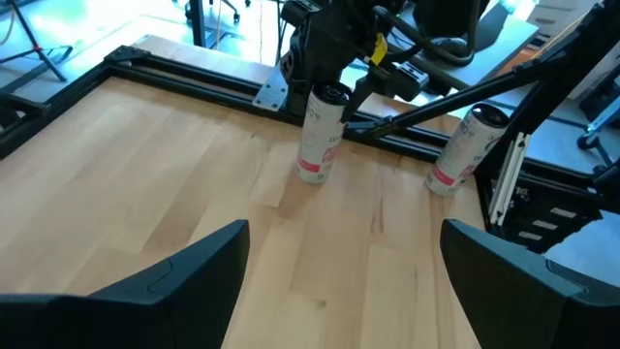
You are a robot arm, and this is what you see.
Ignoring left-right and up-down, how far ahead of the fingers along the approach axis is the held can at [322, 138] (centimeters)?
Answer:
32.4
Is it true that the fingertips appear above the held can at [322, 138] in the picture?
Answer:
no
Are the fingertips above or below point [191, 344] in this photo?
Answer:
above
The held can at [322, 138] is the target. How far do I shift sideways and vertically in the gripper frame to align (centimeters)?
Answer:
right: 0.1, down: 4.0
